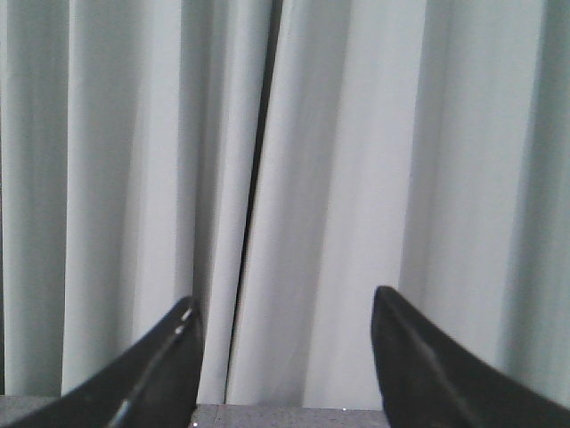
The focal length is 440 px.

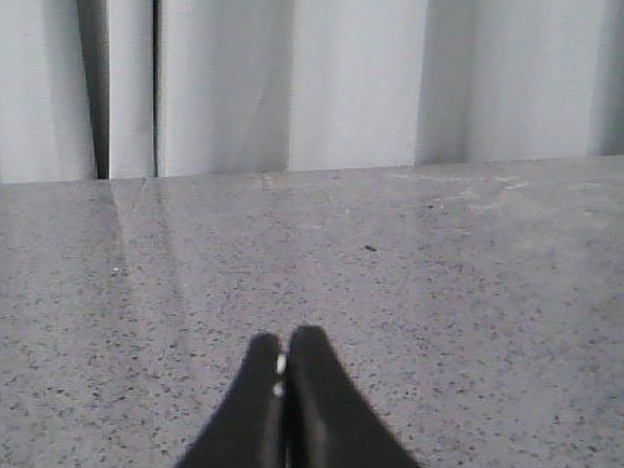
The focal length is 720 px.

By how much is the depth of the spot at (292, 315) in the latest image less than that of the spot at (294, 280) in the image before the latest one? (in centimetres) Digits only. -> 27
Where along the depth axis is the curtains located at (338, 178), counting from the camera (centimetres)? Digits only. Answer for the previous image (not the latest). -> 66
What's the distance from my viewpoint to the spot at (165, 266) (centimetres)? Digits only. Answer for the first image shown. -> 62
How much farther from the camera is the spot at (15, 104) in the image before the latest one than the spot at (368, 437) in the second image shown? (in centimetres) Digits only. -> 52
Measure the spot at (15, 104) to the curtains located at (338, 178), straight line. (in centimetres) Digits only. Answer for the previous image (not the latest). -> 46
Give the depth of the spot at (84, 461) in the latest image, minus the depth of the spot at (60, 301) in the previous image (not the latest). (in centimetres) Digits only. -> -39
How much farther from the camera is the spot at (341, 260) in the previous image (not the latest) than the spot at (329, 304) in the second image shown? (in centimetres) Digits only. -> 27
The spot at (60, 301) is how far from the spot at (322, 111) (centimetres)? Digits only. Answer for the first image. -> 49
